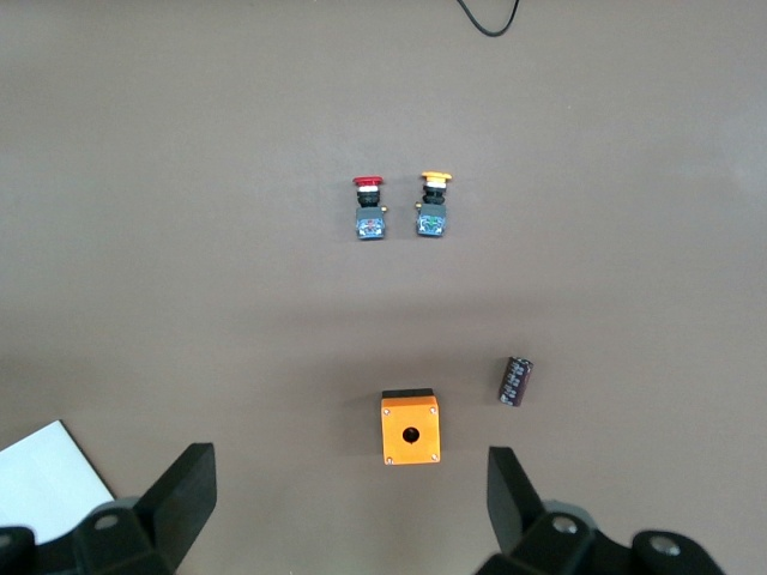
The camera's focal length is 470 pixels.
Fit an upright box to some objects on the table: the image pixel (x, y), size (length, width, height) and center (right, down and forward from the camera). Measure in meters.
yellow push button switch: [410, 418], [0.084, 0.072, 0.062], [0.035, 0.180, 0.619] m

